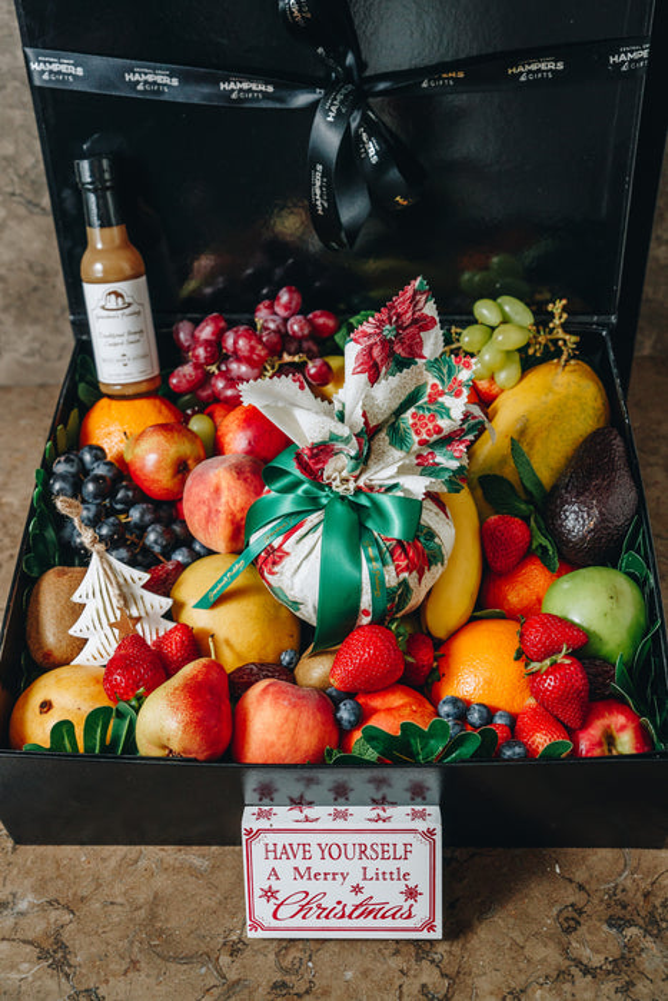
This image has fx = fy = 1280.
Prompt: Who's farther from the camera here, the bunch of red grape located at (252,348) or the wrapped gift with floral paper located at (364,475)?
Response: The bunch of red grape

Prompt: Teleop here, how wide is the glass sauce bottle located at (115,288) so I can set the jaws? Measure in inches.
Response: About 1.9 inches

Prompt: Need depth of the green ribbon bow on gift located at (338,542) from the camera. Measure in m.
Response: About 0.834 metres

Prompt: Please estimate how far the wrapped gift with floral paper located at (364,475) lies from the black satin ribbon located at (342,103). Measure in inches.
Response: About 11.9 inches

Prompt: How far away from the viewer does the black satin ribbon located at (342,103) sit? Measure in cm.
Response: About 96.0 centimetres

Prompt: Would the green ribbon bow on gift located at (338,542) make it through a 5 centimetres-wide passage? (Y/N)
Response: N

